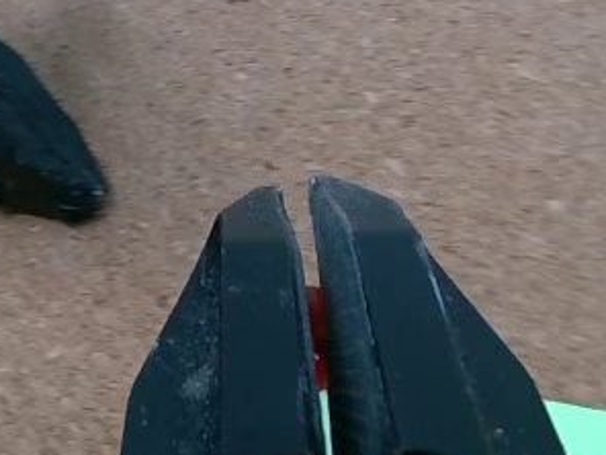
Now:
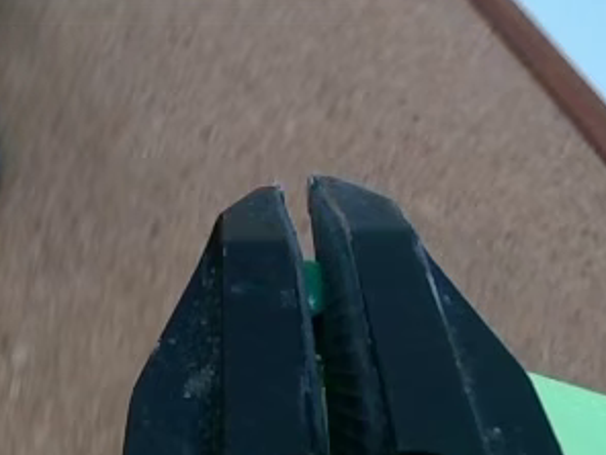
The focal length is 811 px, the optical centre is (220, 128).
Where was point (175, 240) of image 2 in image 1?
[290, 169]
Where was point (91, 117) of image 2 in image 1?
[179, 90]
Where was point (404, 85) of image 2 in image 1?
out of view
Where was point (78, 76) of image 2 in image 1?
[157, 60]
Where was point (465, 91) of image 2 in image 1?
out of view
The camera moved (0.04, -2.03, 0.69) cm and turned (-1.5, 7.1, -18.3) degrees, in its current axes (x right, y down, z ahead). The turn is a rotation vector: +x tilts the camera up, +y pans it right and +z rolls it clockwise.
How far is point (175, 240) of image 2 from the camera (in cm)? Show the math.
In image 1: (290, 169)
Lens distortion: small
Corrected for the turn = (290, 169) rotated by (1.5, -7.1, 18.3) degrees = (178, 152)
Shift in y = 152 - 240 = -88 px
Pixels from centre = 152 - 128 = 24 px
Depth = (focal length * move down - pixels from centre * move ahead) / shift = (811 * (-2.03) - 24 * 0.69) / (-88) = (-1646.33 - 16.56) / (-88) = -1662.89 / (-88) = 18.9 cm
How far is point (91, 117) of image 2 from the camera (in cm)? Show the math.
In image 1: (179, 90)
Lens distortion: small
Corrected for the turn = (179, 90) rotated by (1.5, -7.1, 18.3) degrees = (96, 41)
Shift in y = 41 - 117 = -76 px
Pixels from centre = 41 - 128 = -87 px
Depth = (focal length * move down - pixels from centre * move ahead) / shift = (811 * (-2.03) - (-87) * 0.69) / (-76) = (-1646.33 - (-60.03)) / (-76) = -1586.3 / (-76) = 20.9 cm
